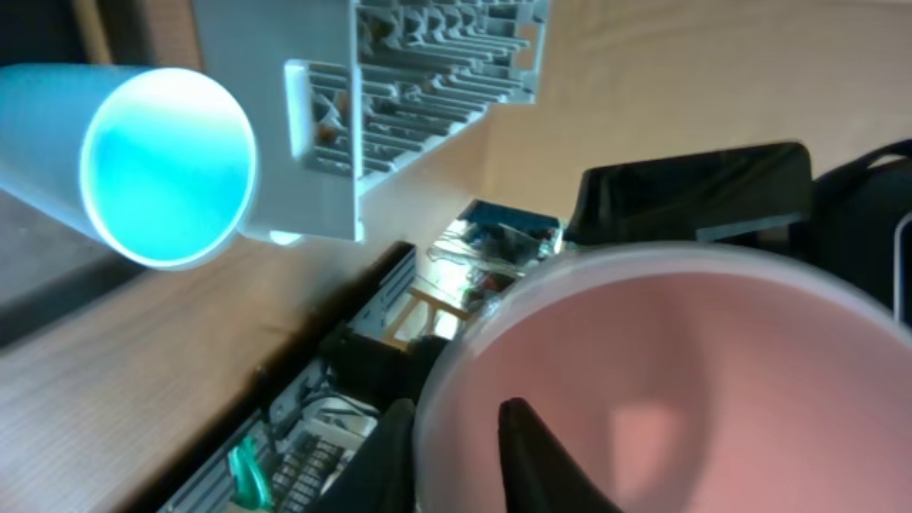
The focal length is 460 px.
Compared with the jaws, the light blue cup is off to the left.
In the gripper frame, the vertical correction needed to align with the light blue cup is 25 mm up.
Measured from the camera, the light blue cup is 217 mm away.
